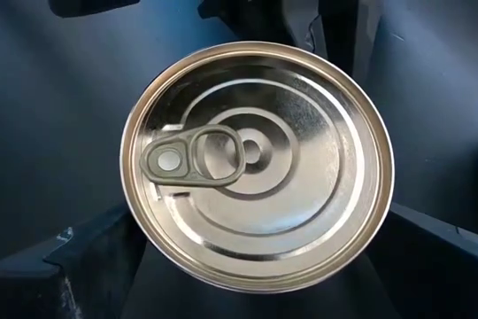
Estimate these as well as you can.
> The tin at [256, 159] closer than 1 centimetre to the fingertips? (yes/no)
no
